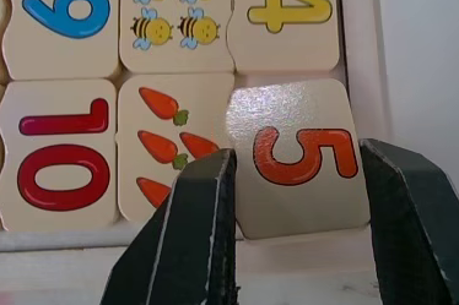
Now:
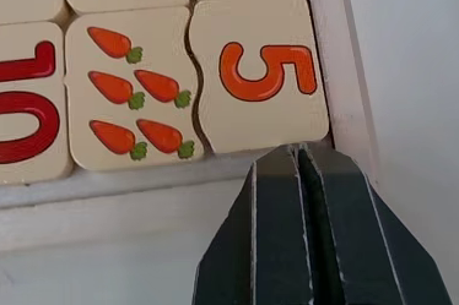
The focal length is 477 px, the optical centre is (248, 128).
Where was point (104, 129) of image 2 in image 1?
[150, 186]
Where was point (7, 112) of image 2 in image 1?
[64, 163]
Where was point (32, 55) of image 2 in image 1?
[87, 111]
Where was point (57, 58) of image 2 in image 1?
[109, 115]
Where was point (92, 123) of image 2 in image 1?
[139, 179]
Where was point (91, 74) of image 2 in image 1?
[140, 133]
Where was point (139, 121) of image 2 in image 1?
hidden
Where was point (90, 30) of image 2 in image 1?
[141, 90]
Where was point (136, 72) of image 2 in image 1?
[182, 135]
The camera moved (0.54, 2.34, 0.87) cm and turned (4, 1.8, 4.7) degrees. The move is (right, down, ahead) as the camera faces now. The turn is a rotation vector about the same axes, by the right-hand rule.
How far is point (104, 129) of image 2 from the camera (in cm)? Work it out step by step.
Same point in image 1: (150, 186)
Lens distortion: small
Corrected for the turn = (150, 186) rotated by (-4, -1.8, -4.7) degrees = (140, 229)
Shift in y = 229 - 129 = 100 px
Pixels from centre = 229 - 128 = 101 px
Depth = (focal length * move down - pixels from centre * move ahead) / shift = (477 * 2.34 - 101 * 0.87) / 100 = (1116.18 - 87.87) / 100 = 1028.31 / 100 = 10.3 cm
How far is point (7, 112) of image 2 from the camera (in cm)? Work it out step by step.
Same point in image 1: (64, 163)
Lens distortion: small
Corrected for the turn = (64, 163) rotated by (-4, -1.8, -4.7) degrees = (50, 213)
Shift in y = 213 - 112 = 101 px
Pixels from centre = 213 - 128 = 85 px
Depth = (focal length * move down - pixels from centre * move ahead) / shift = (477 * 2.34 - 85 * 0.87) / 101 = (1116.18 - 73.95) / 101 = 1042.23 / 101 = 10.3 cm
